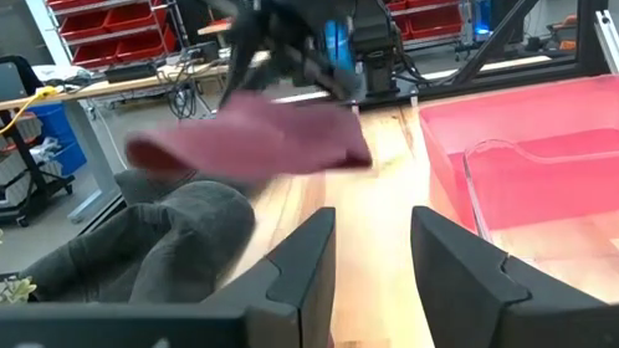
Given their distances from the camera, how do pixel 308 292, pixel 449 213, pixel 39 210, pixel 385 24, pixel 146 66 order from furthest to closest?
pixel 39 210
pixel 146 66
pixel 385 24
pixel 449 213
pixel 308 292

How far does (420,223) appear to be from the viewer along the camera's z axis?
0.094m

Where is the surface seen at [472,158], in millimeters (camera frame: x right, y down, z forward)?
(138, -13, 330)

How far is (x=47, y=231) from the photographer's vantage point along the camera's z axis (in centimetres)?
283.7

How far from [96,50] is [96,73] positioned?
2.665 metres

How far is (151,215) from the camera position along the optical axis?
1.365 ft

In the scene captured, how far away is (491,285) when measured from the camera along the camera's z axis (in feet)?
0.206

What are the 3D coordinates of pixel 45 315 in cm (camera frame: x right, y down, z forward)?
(-2.2, 1.2, 3.6)

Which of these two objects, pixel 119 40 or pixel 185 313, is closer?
pixel 185 313

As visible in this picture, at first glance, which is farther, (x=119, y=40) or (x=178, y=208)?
(x=119, y=40)

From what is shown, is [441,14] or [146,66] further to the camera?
[441,14]

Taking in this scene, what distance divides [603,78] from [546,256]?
0.942ft

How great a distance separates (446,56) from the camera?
439.9 centimetres

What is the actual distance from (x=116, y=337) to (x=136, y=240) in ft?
1.368

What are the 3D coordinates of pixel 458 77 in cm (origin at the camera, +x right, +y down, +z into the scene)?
(27.7, -18.0, 72.4)

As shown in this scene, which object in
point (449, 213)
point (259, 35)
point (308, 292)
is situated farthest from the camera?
point (449, 213)

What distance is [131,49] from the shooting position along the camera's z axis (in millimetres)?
4775

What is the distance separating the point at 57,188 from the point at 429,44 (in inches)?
154.77

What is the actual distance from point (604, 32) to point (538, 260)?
1.711 feet

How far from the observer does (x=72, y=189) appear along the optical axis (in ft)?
11.361

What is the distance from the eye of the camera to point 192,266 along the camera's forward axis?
0.368m

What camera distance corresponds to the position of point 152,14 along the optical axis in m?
4.451

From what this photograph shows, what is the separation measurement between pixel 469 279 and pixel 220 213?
1.286 feet
